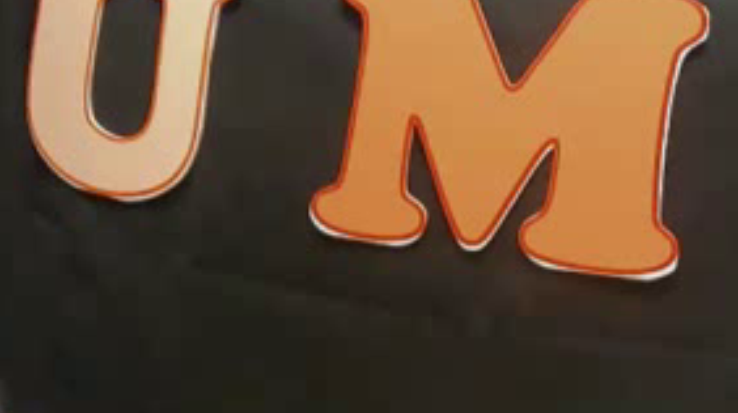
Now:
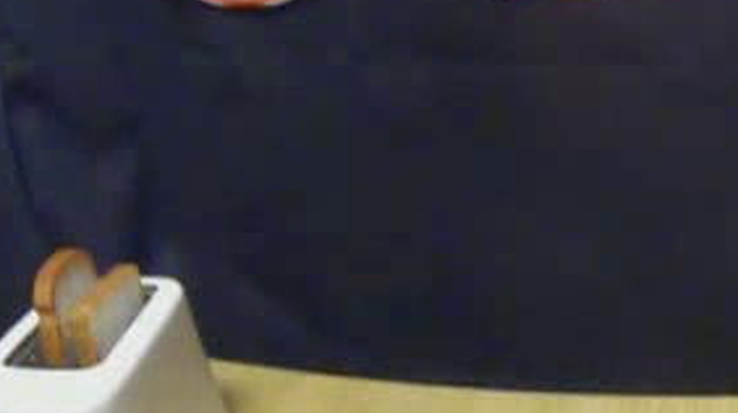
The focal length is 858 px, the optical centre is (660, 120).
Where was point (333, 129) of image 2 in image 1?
[157, 321]
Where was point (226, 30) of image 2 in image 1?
[79, 210]
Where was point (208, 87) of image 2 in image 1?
[53, 255]
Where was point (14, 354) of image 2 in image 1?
out of view
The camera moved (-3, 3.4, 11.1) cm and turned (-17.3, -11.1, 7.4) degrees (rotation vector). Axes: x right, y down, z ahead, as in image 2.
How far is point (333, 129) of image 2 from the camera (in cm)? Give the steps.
Same point in image 1: (157, 321)
Lens distortion: too large to triangulate
Depth by eye ≈ 81.9 cm
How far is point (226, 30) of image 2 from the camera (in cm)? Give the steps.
Same point in image 1: (79, 210)
Lens distortion: too large to triangulate
Depth by eye ≈ 81.0 cm
